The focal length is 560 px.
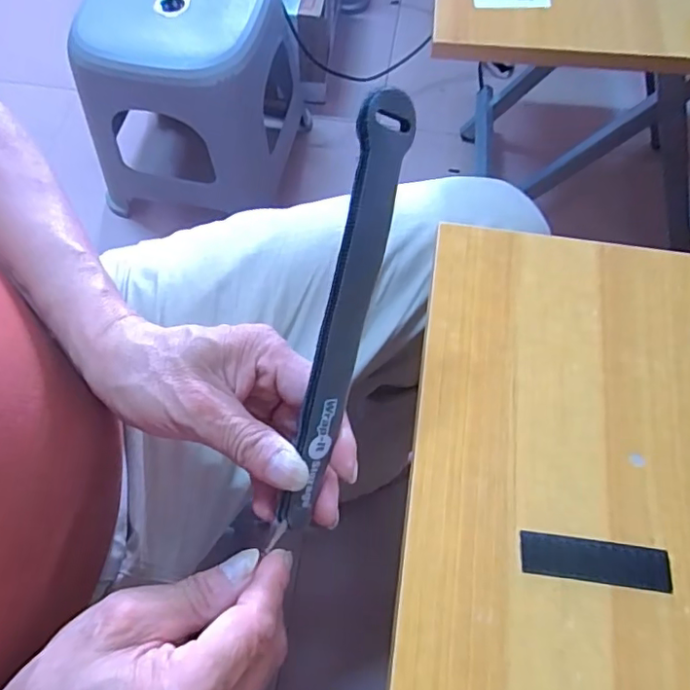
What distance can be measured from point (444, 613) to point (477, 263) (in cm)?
19.7

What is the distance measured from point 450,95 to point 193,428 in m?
1.088

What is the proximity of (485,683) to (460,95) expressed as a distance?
112.0cm

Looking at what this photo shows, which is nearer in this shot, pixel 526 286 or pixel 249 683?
pixel 249 683

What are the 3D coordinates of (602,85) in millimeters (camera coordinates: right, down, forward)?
(454, -460, 1012)

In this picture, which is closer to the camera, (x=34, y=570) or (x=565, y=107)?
(x=34, y=570)

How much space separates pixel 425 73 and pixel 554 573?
108.7 cm

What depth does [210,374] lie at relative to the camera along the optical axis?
26.5 cm

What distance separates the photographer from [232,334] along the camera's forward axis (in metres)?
0.273

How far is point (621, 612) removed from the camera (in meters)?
0.267

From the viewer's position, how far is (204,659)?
207 mm

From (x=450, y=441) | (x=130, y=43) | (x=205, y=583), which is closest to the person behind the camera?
(x=205, y=583)

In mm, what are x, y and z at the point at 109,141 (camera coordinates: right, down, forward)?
(-352, -304, 815)

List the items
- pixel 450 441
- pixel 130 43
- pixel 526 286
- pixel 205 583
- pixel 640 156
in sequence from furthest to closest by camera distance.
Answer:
pixel 640 156
pixel 130 43
pixel 526 286
pixel 450 441
pixel 205 583

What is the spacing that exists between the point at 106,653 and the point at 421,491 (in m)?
0.158

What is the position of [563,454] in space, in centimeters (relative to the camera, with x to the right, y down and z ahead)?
(11.4, 5.7, 29.8)

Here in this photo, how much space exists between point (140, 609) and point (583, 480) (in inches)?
8.68

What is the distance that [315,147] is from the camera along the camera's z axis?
3.453 feet

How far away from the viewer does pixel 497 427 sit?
30.4 cm

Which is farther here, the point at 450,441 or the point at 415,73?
the point at 415,73

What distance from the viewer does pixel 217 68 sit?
0.712 meters

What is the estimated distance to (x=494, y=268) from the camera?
34.6 centimetres

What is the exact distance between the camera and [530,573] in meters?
0.272
